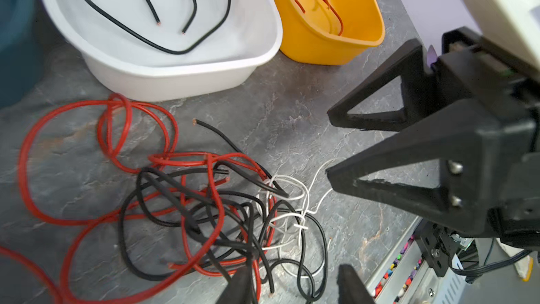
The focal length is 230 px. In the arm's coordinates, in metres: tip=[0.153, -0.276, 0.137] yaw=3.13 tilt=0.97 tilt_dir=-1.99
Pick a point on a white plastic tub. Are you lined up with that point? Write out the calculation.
White plastic tub: at (138, 71)
Going straight down, the gripper lands at: (218, 269)
Error right in the image ≈ -0.074 m
Error up in the image ≈ 0.107 m
Image right, in the arm's axes = (cos(yaw), sin(yaw)) = (cos(3.13), sin(3.13)) = (-1.000, 0.012)
Image up, in the arm's axes = (-sin(yaw), cos(yaw)) = (-0.012, -1.000)
Move = error right · image right + error up · image up = -0.074 · (-1.000, 0.012) + 0.107 · (-0.012, -1.000) = (0.073, -0.108) m
Goal = tip + move = (0.153, -0.276) + (0.073, -0.108) = (0.226, -0.384) m
Length of the move = √(0.073² + (-0.108)²) = 0.130 m
Lined up (within 0.02 m)? 0.130 ≥ 0.02, so no
